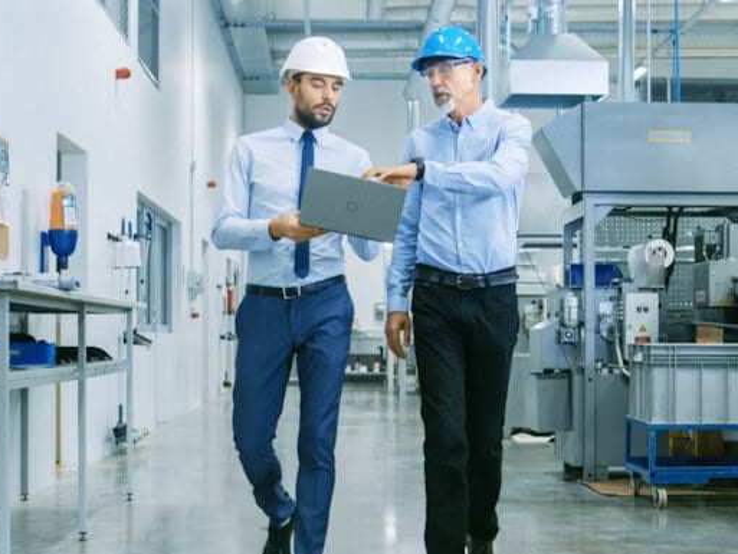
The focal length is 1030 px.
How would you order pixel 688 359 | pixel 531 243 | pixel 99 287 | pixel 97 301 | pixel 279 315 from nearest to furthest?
pixel 279 315
pixel 97 301
pixel 688 359
pixel 99 287
pixel 531 243

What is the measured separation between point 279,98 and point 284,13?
2421mm

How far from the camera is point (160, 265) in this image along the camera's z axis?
931cm

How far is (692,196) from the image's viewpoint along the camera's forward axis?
5.19m

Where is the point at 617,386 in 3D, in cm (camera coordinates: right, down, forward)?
(126, 56, 519)

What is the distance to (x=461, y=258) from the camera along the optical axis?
2.78 metres

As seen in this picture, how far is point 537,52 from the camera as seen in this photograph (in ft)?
19.0

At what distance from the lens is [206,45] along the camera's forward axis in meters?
10.9

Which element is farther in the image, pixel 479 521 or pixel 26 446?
pixel 26 446

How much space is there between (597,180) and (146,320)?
4.71 meters

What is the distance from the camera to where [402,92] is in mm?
15329

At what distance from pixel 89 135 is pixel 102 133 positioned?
350 mm

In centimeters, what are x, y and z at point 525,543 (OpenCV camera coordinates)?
(56, 95, 366)

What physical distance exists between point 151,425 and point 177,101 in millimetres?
2944

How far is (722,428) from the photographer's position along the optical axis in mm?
4644

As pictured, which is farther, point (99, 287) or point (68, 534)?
point (99, 287)

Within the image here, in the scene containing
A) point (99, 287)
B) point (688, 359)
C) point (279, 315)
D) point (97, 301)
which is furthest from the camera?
point (99, 287)

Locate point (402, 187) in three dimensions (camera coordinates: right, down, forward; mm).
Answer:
(78, -209, 2411)

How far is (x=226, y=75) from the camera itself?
12898 millimetres

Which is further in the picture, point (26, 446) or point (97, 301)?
point (26, 446)

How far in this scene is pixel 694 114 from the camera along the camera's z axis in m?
5.21

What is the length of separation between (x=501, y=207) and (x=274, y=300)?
68 centimetres

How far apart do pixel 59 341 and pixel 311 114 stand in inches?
112
